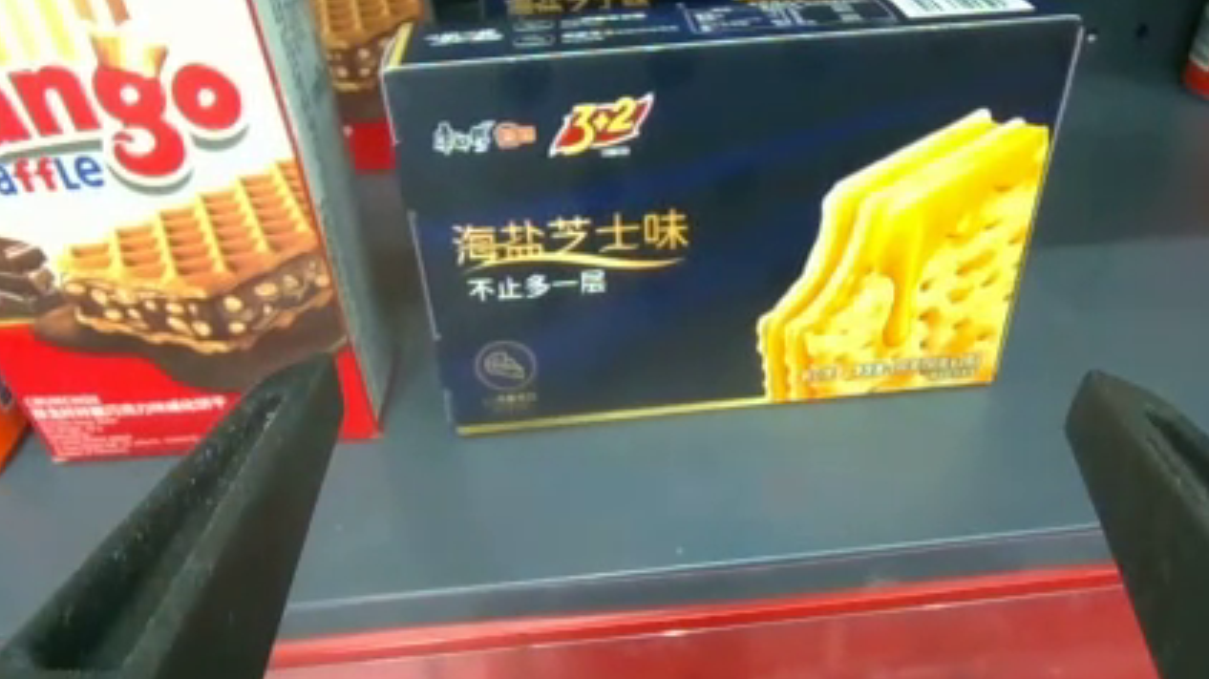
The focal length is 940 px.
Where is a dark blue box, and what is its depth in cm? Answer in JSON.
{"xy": [734, 196], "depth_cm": 21.7}
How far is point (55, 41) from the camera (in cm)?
17.9
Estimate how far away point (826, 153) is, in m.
0.212
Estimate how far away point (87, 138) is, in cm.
18.9
